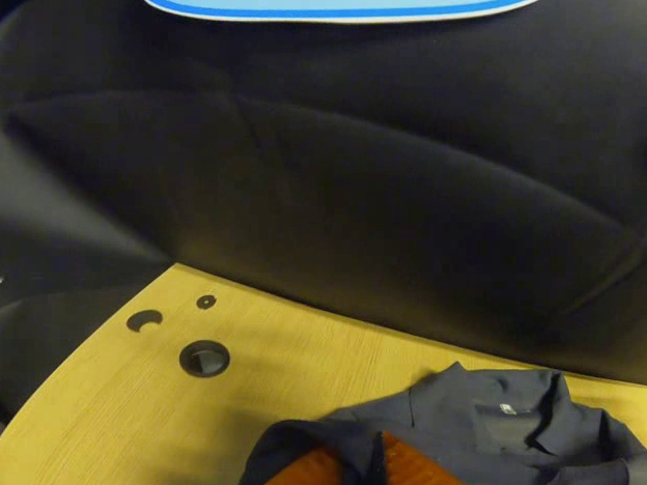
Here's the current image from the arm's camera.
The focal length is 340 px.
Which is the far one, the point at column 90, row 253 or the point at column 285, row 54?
It's the point at column 90, row 253.
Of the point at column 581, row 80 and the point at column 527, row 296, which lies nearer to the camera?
The point at column 581, row 80 is in front.
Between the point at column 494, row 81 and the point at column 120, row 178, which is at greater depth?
Looks like the point at column 120, row 178.
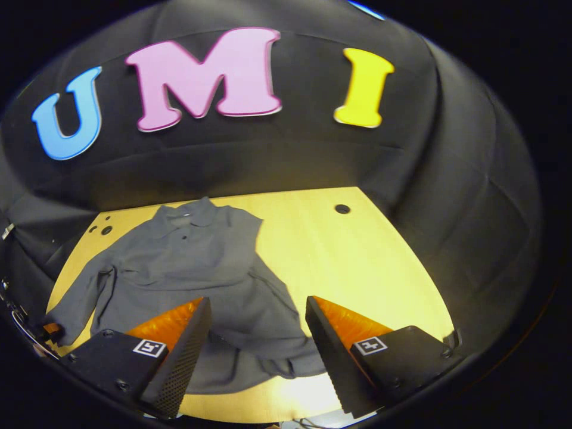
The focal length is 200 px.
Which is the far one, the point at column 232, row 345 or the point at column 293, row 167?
It's the point at column 293, row 167.
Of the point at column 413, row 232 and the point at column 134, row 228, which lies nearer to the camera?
The point at column 134, row 228 is in front.
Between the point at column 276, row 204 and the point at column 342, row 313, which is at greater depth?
Looks like the point at column 276, row 204.
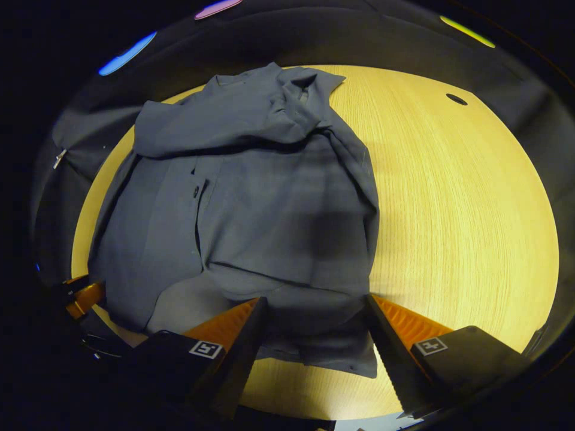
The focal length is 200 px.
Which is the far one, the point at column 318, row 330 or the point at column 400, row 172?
It's the point at column 400, row 172.
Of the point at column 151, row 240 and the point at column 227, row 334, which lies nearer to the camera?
The point at column 227, row 334 is in front.
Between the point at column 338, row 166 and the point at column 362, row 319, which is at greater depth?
Looks like the point at column 338, row 166.
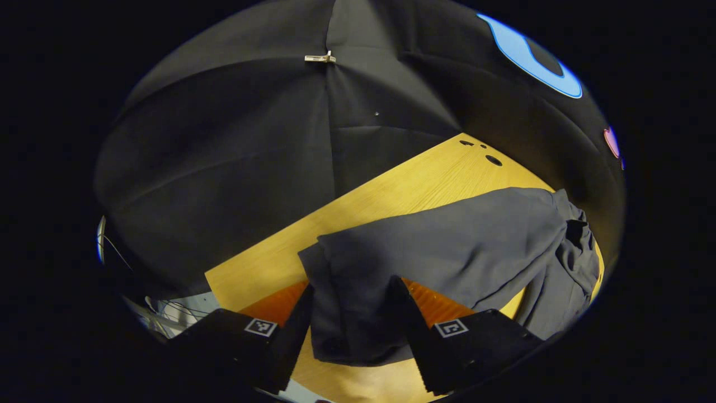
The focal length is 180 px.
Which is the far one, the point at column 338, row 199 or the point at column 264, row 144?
It's the point at column 264, row 144.
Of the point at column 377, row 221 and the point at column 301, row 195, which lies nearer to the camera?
The point at column 377, row 221 is in front.
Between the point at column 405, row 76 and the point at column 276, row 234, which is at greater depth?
Looks like the point at column 405, row 76.
